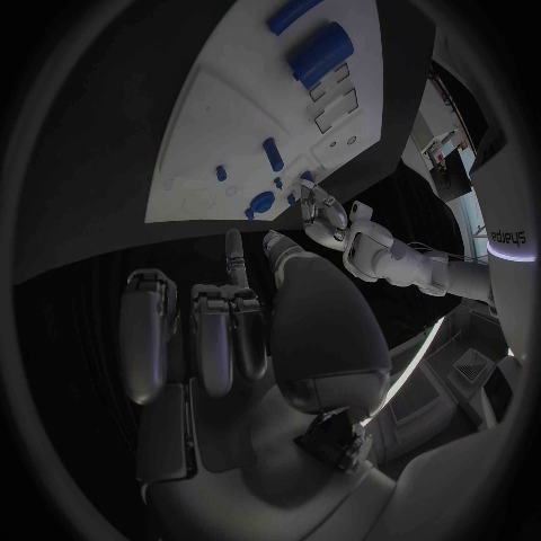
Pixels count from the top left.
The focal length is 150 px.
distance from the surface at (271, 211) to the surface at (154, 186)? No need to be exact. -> roughly 0.32 m
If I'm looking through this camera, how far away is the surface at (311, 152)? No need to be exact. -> roughly 0.25 m
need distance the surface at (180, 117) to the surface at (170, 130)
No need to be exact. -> roughly 0.02 m
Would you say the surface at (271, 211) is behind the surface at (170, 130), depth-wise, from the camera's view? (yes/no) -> yes
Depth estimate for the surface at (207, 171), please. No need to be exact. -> roughly 0.18 m
